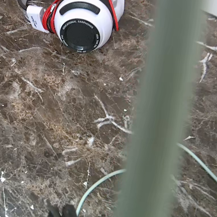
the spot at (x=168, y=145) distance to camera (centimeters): 32.6
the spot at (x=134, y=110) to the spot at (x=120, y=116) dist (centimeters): 2.6
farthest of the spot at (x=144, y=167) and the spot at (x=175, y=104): spot at (x=175, y=104)
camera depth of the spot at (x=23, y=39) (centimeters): 35.1
